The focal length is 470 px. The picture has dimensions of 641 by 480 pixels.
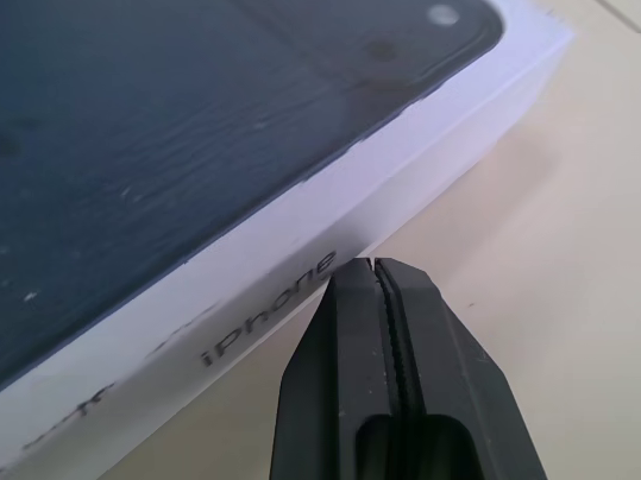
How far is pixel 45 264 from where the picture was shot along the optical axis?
0.227 ft

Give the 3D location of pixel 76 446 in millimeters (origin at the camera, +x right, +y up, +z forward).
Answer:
(-37, -31, 71)

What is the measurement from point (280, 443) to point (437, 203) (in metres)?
0.09

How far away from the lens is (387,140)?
86mm

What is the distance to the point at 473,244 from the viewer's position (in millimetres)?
123

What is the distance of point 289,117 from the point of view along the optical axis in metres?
0.08

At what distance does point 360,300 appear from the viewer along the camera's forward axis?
7.4cm

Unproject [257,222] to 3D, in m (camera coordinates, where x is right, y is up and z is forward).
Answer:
(-0.010, 0.003, 0.077)

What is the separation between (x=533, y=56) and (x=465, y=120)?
2.5 cm

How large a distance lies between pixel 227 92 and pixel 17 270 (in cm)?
4.5

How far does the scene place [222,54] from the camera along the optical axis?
0.299 feet

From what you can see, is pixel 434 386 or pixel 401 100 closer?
pixel 434 386

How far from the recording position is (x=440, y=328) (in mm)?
69

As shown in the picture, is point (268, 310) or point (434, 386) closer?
point (434, 386)

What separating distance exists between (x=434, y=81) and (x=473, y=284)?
0.172ft

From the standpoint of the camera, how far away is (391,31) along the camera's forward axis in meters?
0.10

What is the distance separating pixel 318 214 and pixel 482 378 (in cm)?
3.6

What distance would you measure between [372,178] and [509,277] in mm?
57

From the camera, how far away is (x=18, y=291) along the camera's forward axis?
0.07 m

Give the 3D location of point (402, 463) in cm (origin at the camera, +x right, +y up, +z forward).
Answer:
(1.1, -3.0, 6.1)

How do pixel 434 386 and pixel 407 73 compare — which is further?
pixel 407 73
